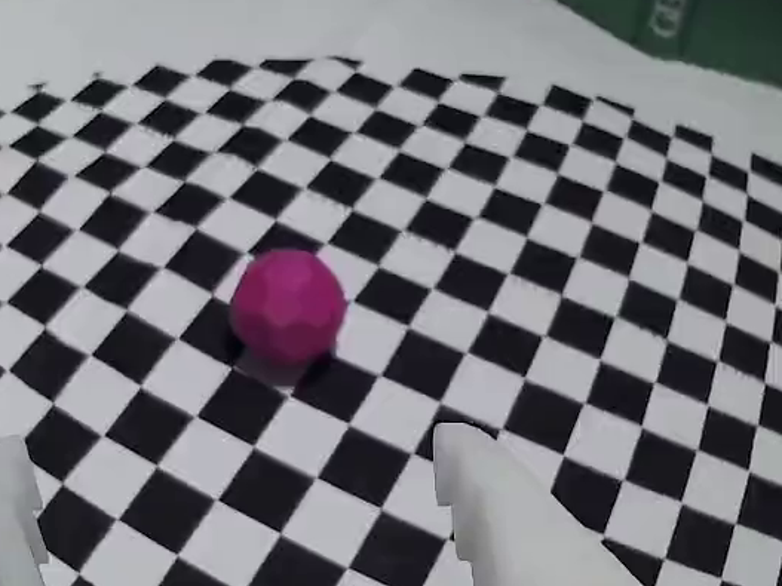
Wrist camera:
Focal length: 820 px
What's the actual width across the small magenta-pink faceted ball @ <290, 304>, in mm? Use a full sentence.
To grasp the small magenta-pink faceted ball @ <290, 304>, the gripper must open about 31 millimetres.
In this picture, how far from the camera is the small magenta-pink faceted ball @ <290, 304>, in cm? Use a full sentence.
Seen from the camera, the small magenta-pink faceted ball @ <290, 304> lies at a depth of 22.3 centimetres.
